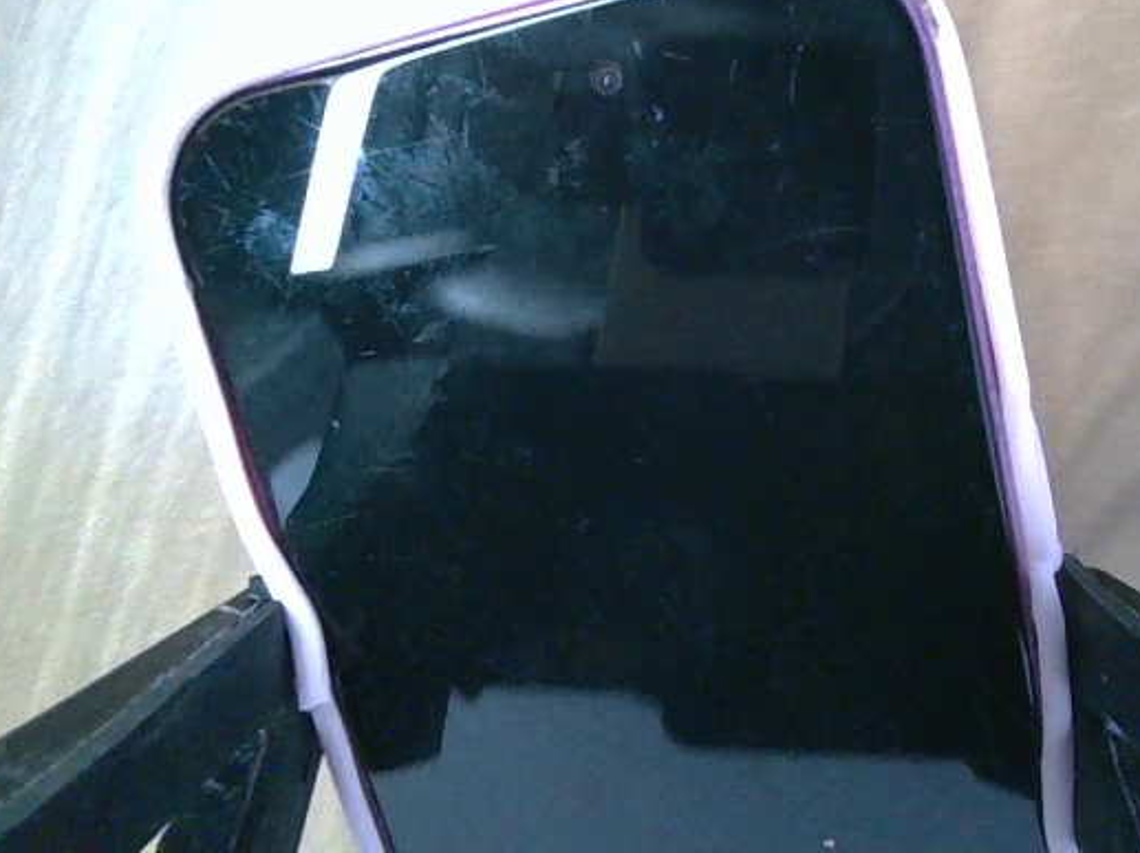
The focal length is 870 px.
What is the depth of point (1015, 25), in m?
0.098
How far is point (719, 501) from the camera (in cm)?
8.6
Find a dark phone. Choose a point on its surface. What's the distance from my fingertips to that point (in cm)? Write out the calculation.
Where the fingertips would meet: at (684, 623), depth ≈ 9.6 cm
Dark phone: at (649, 543), depth ≈ 8.7 cm
Forward = object depth − fingertip depth = 8.7 − 9.6 = -0.9 cm
Right of the fingertips ≈ -0.4 cm
Down from the fingertips ≈ -1.1 cm
Distance = √(forward² + right² + down²) = √((-0.9)² + (-0.4)² + (-1.1)²) = 1.5 cm
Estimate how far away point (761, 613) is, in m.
0.088
